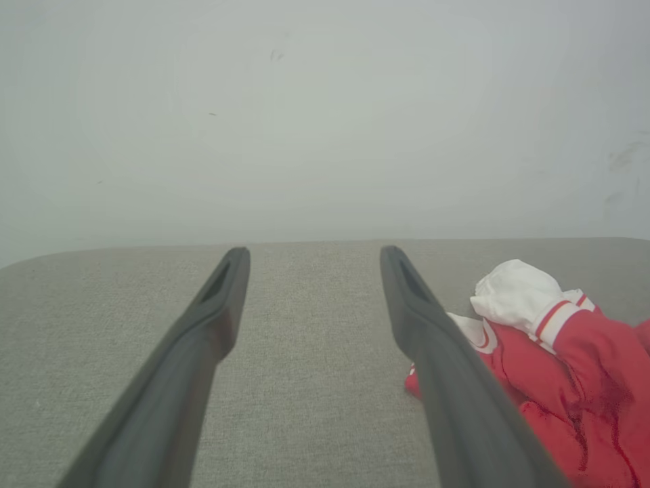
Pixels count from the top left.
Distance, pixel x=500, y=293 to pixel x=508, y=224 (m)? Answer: 0.502
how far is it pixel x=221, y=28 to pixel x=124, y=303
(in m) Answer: 0.419
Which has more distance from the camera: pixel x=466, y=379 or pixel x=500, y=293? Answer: pixel x=500, y=293
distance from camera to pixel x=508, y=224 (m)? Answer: 0.711
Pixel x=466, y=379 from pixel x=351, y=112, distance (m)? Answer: 0.561
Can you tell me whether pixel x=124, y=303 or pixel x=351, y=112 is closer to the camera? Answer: pixel x=124, y=303
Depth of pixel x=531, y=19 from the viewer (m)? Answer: 0.534
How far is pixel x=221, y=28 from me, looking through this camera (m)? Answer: 0.485
